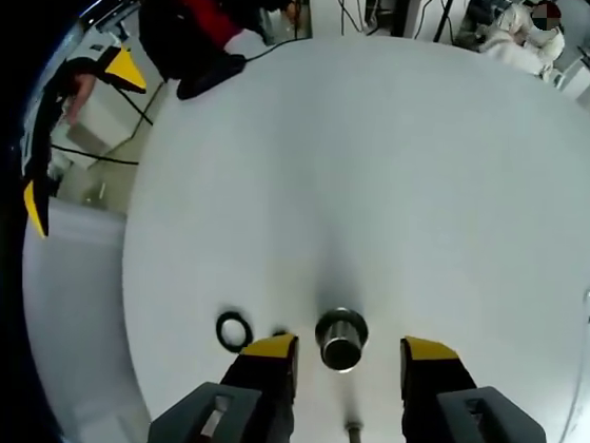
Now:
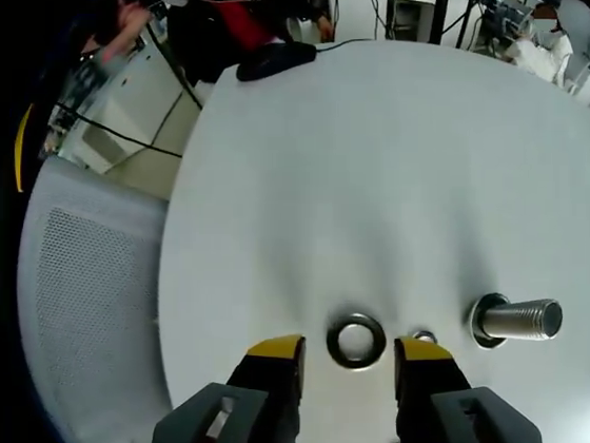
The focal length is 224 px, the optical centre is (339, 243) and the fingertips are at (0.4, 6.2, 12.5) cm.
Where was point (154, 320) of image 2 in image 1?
[122, 315]
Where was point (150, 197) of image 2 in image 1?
[109, 213]
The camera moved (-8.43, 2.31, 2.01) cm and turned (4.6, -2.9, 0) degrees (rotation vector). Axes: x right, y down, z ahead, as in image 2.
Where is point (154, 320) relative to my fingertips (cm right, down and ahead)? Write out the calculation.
In image 1: (122, 315)
Lens distortion: too large to triangulate
Estimated depth ≈ 14.0 cm
Right of the camera ≈ -16.6 cm
Down from the camera ≈ 6.9 cm
Offset = (right, down, depth) - fingertips = (-16.6, 6.9, 14.0) - (0.4, 6.2, 12.5) = (-17.0, 0.7, 1.5) cm
Between the fingers? no
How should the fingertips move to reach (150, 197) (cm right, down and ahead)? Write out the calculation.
In image 1: (109, 213)
Lens distortion: noticeable, but triangulation still works here
Corrected for the turn = (109, 213) rotated by (-4.6, 2.9, 0) degrees = (133, 232)
Shift in y = 232 - 197 = 35 px
Pixels from centre = 232 - 243 = -11 px
Depth = (focal length · move down - pixels from centre · move ahead) / shift = (224 · 2.31 - (-11) · 2.01) / 35 = (517.44 - (-22.11)) / 35 = 539.55 / 35 = 15.4 cm
Right of the camera ≈ -18.2 cm
Down from the camera ≈ -4.4 cm
Offset = (right, down, depth) - fingertips = (-18.2, -4.4, 15.4) - (0.4, 6.2, 12.5) = (-18.6, -10.6, 2.9) cm
Between the fingers? no
